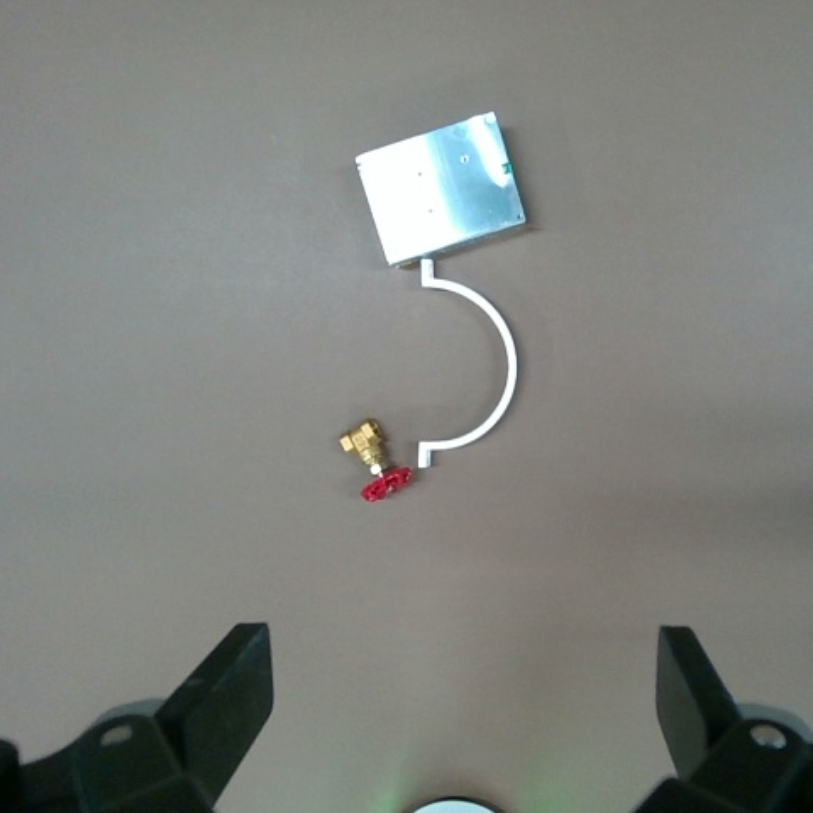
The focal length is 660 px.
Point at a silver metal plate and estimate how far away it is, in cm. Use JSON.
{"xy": [441, 190], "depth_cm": 58.0}
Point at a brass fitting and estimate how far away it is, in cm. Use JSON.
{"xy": [361, 441], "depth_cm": 63.4}
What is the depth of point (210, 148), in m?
0.619
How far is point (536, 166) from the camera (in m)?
0.612
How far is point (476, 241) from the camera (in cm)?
62.3
